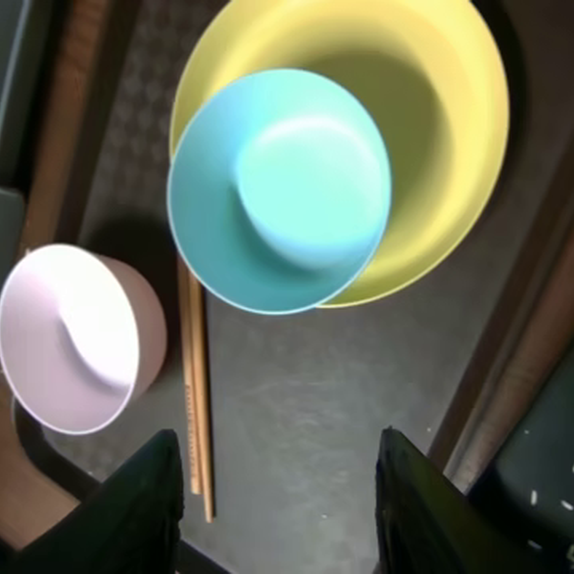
Q1. my fingertips and the yellow plate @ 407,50: how far apart in cm?
A1. 24.1 cm

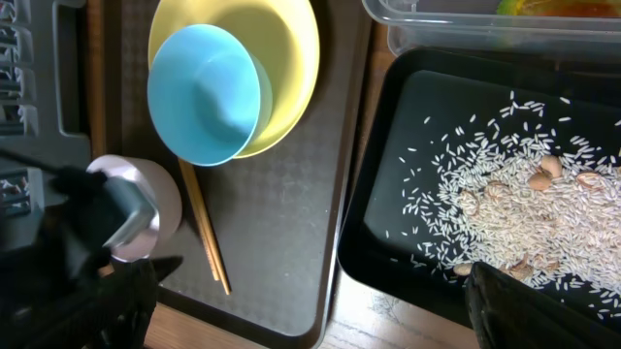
Q2. my fingertips and the yellow plate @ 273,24: how far apart in cm?
A2. 25.6 cm

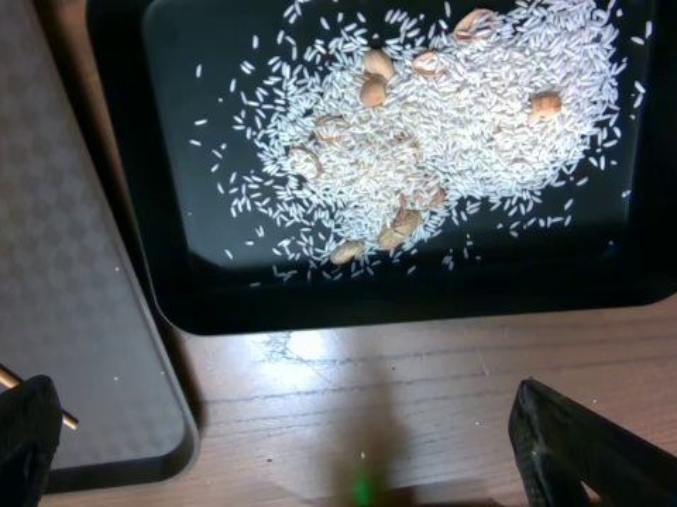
Q3. my fingertips and the black tray @ 611,261: how far apart in cm?
A3. 24.6 cm

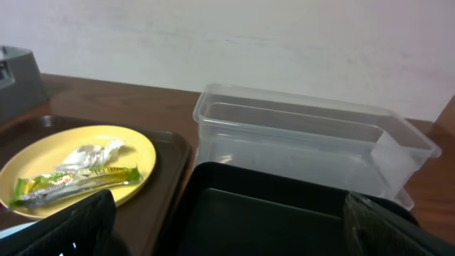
Q4. my fingertips and the black tray @ 250,212: how far apart in cm?
A4. 22.0 cm

